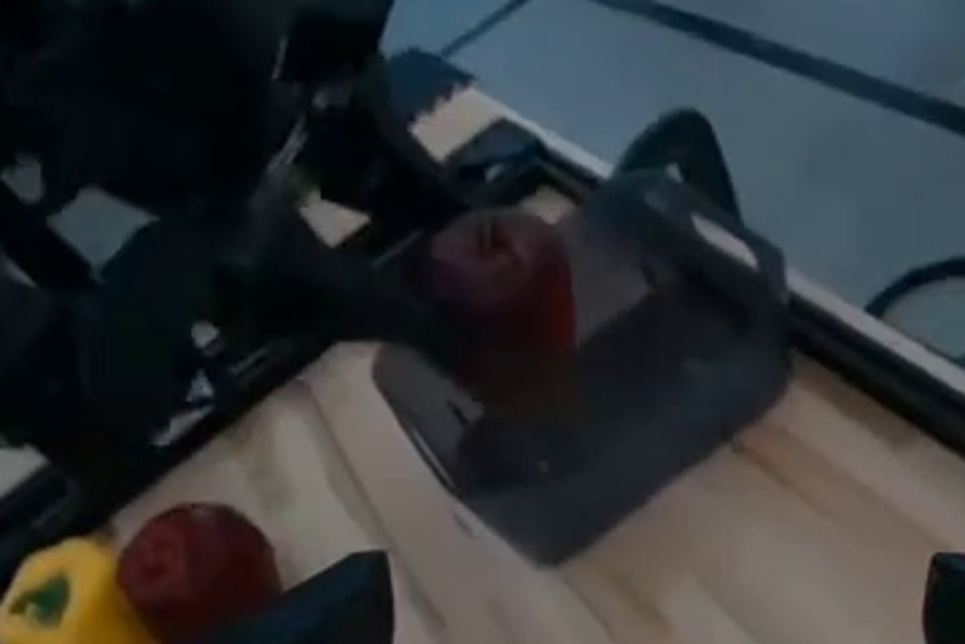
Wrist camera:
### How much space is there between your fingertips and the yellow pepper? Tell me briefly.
Measured from the fingertips, the yellow pepper is 44.9 centimetres away.

